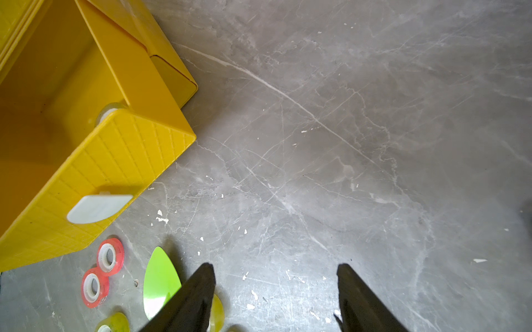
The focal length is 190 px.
Would the red tape roll at (109, 267) have to move leftward in the picture to reach its centre? Answer in JSON.
Answer: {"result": "no"}
Drag the green plastic trowel blade at (161, 278) horizontally toward the nearest side edge of the frame. Which of its sides is at the back, right or left? Answer in JSON.
Answer: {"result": "right"}
